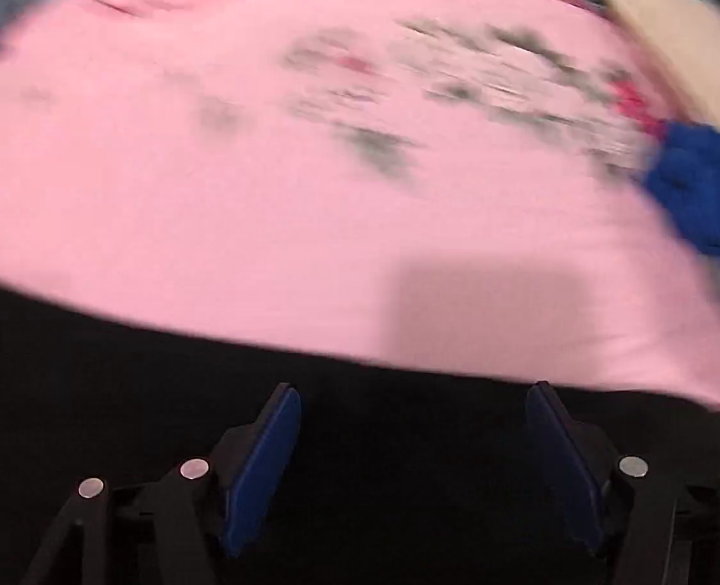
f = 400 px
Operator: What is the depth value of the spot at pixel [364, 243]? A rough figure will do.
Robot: about 185 mm
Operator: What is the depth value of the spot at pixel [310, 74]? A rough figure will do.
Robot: about 240 mm
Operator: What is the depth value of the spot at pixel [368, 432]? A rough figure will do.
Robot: about 144 mm
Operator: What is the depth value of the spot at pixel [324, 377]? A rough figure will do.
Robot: about 153 mm
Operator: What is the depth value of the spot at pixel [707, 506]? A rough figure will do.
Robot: about 51 mm
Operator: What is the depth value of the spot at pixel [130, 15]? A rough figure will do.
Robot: about 276 mm
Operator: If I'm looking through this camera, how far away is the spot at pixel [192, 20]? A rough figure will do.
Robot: about 272 mm
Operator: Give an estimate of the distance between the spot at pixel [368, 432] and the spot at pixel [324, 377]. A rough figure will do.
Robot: about 27 mm
